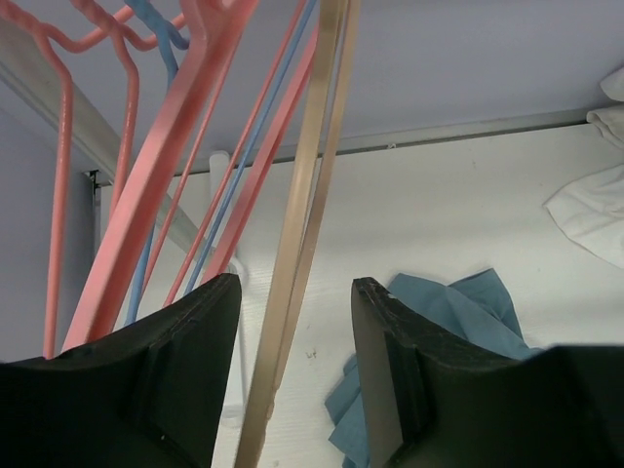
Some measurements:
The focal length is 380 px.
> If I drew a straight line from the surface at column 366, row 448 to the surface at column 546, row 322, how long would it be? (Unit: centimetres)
roughly 29.8 cm
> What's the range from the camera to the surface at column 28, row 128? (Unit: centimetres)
About 48.4 cm.
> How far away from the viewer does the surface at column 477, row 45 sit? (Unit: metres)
Depth: 0.449 m.
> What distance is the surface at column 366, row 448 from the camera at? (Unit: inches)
Looks like 17.5 in.
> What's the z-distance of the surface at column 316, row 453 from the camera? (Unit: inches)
It's 18.7 in away.
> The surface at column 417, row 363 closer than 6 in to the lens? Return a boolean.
true
